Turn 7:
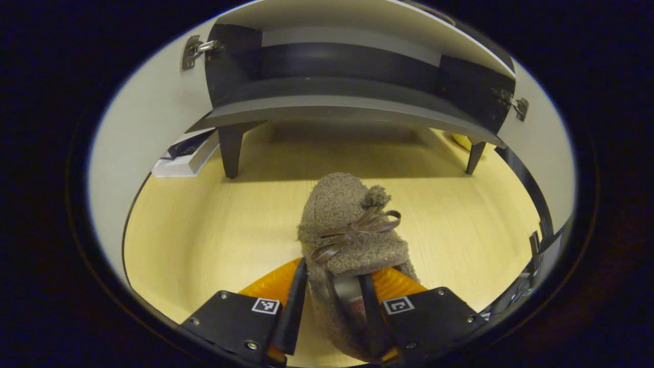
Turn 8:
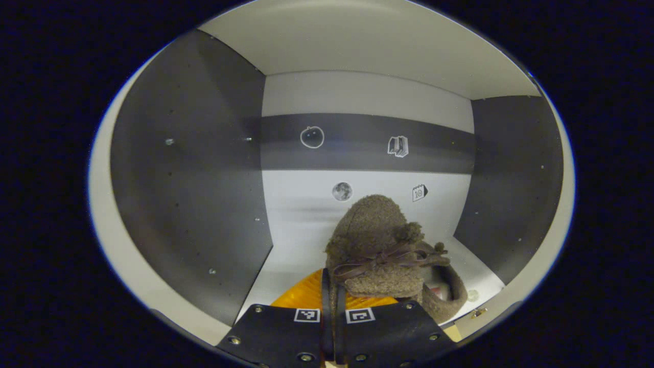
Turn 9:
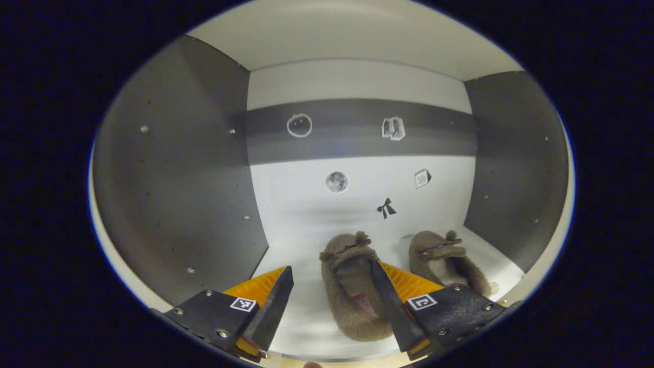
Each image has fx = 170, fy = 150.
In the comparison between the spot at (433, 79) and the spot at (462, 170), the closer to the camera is the spot at (433, 79).
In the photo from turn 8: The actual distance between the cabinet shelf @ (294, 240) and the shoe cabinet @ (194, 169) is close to 29.6 centimeters.
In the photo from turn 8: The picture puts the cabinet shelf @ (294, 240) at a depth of 36.4 centimeters.
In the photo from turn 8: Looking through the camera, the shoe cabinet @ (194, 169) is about 12.9 centimeters away.
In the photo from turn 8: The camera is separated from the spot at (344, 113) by 26.9 centimeters.
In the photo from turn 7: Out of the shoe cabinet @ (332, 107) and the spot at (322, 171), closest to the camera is the shoe cabinet @ (332, 107).
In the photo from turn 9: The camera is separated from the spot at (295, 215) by 32.5 centimeters.
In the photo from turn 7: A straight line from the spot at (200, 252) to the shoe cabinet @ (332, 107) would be 24.7 centimeters long.
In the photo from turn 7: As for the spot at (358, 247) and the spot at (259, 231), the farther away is the spot at (259, 231).
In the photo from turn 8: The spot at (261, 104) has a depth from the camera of 26.3 centimeters.
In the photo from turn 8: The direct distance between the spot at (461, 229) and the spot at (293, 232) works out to 45.9 centimeters.
